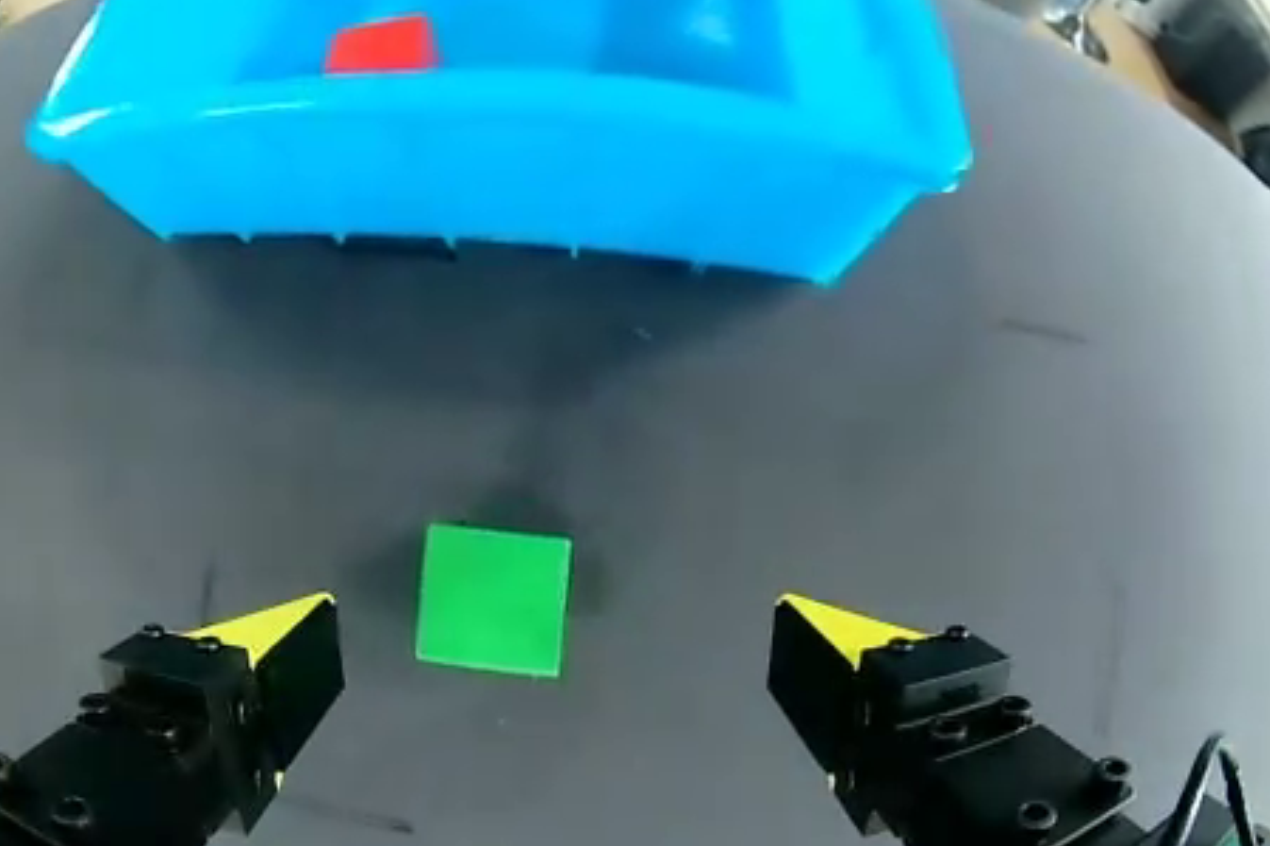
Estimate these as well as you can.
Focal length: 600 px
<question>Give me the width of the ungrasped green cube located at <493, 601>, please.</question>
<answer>3.0 centimetres</answer>
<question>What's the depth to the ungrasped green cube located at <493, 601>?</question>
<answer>11.6 centimetres</answer>
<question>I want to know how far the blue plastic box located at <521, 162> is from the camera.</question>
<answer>11.9 centimetres</answer>
